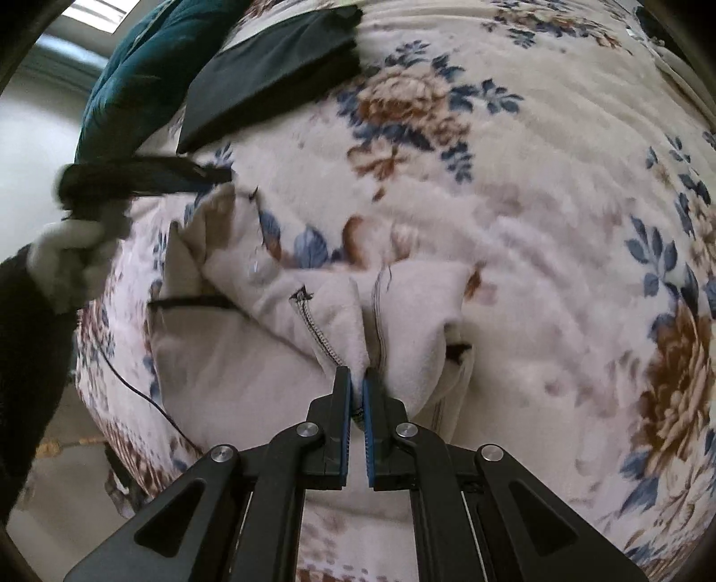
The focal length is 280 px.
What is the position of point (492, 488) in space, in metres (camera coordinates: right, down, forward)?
(0.034, 0.045, 0.051)

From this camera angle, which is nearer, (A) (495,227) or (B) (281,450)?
(B) (281,450)

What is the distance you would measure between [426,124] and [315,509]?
1.153ft

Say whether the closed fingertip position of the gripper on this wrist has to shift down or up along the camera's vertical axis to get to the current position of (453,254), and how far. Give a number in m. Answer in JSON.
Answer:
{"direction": "up", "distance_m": 0.072}

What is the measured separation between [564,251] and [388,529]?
249 mm

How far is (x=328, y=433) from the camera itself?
0.080 m

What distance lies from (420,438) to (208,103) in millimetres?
470

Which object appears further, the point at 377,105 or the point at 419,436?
the point at 377,105

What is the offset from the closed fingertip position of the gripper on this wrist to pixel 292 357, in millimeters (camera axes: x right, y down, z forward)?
(-53, 5, 85)

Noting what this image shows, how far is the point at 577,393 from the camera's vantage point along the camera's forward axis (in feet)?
0.452

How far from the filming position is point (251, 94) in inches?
9.86

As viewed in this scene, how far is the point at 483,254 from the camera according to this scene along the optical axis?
6.88 inches

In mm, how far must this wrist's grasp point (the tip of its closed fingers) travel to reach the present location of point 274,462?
71

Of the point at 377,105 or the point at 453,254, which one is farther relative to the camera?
the point at 377,105

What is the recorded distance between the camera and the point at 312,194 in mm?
233

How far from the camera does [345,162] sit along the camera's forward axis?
0.743ft

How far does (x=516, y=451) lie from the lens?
14.8 centimetres

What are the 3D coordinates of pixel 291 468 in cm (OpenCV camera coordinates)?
(-1.7, 4.2, 6.1)

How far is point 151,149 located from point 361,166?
1.672 feet

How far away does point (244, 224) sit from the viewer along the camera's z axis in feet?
0.794

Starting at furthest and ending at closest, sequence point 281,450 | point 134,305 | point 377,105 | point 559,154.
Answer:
point 134,305 > point 377,105 > point 559,154 > point 281,450

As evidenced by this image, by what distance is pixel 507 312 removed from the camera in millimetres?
167

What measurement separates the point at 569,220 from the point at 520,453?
0.168 metres

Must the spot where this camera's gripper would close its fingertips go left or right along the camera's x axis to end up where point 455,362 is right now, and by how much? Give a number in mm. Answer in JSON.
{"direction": "right", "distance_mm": 57}

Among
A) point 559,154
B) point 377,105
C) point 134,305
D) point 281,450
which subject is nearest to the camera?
point 281,450

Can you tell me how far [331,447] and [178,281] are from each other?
8.88 inches

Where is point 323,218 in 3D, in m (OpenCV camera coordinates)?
(-0.029, -0.074, 0.226)
